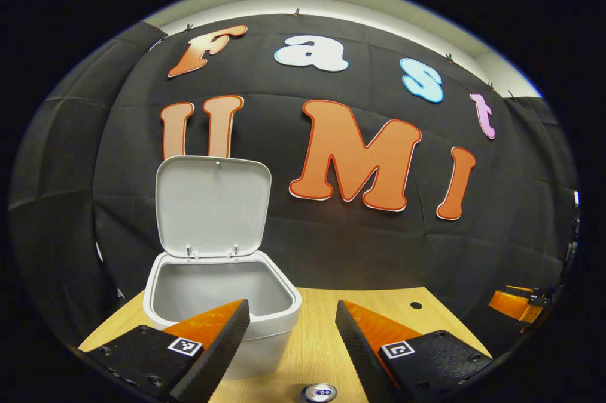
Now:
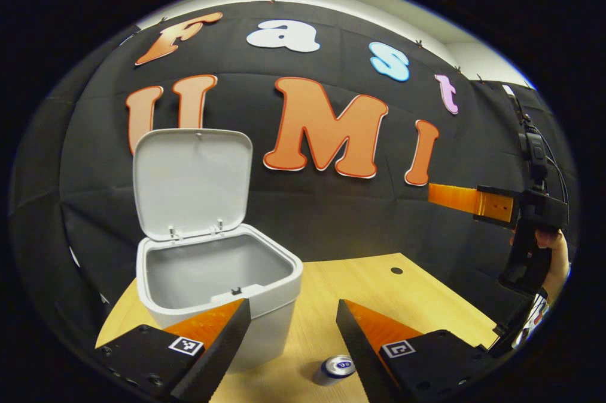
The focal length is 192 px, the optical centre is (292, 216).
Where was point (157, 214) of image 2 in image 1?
[175, 232]
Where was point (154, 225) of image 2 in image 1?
[173, 242]
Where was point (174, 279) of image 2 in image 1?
[186, 293]
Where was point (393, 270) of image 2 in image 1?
[412, 304]
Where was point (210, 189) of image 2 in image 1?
[228, 215]
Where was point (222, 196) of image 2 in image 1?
[239, 223]
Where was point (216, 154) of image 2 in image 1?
[235, 183]
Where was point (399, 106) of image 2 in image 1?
[433, 131]
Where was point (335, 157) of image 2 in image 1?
[363, 188]
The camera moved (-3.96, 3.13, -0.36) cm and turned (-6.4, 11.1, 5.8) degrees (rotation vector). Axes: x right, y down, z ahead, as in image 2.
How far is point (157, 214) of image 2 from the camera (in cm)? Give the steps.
Same point in image 1: (175, 232)
Lens distortion: too large to triangulate
Depth: about 26.5 cm
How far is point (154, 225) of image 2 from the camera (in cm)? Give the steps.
Same point in image 1: (173, 242)
Lens distortion: too large to triangulate
Depth: about 26.8 cm
